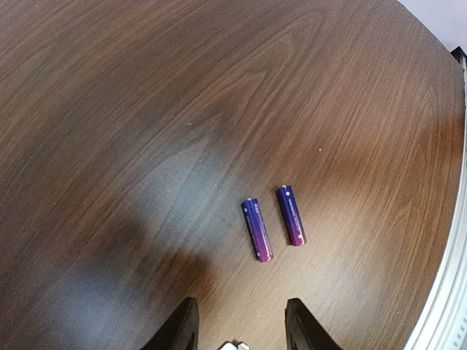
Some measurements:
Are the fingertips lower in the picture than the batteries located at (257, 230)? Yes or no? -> Yes.
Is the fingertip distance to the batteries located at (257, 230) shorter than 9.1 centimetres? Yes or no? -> Yes.
